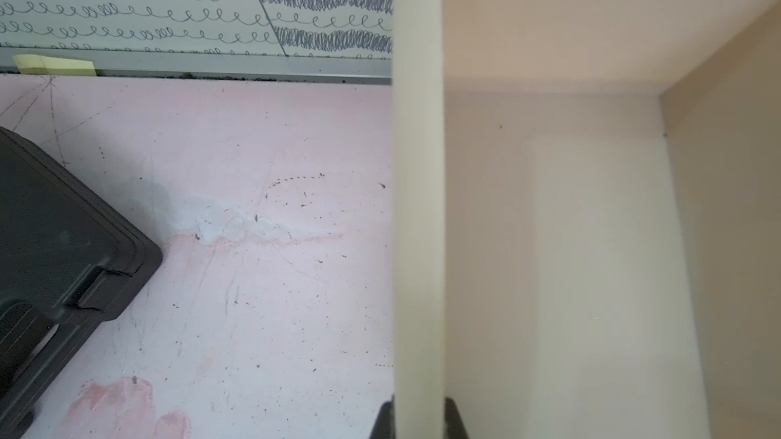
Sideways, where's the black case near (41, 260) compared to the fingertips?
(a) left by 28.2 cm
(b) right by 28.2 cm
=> a
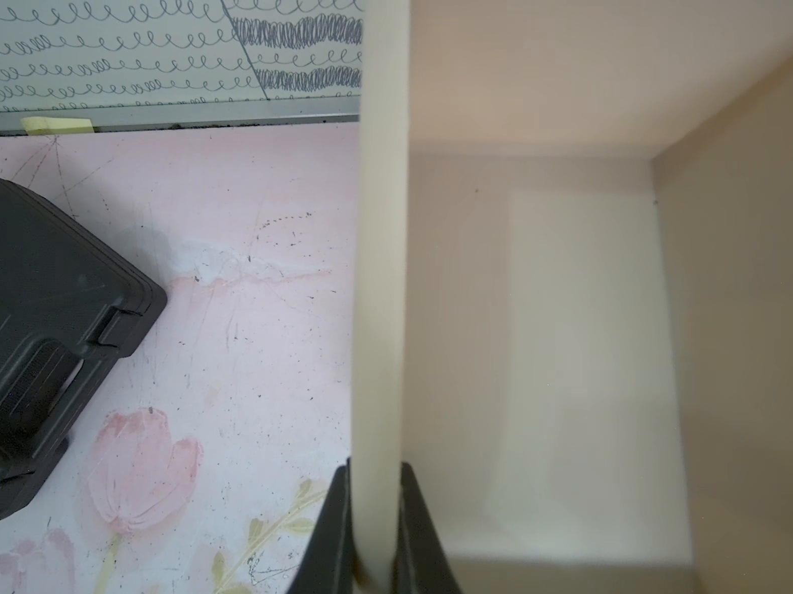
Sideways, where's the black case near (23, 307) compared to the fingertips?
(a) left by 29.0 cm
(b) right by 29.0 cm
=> a
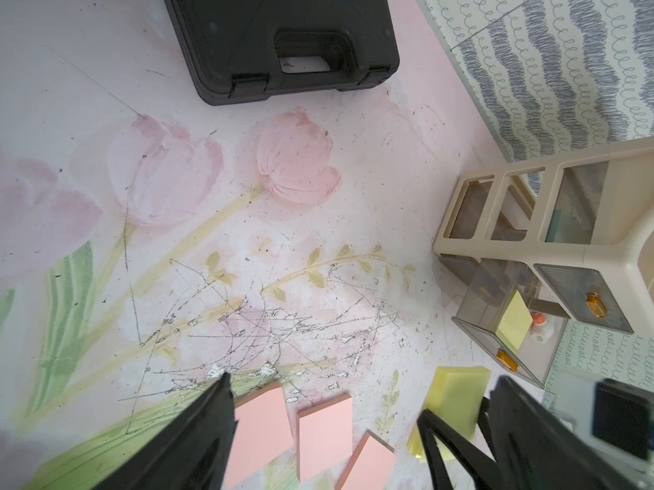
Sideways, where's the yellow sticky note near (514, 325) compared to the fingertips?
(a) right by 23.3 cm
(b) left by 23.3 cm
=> a
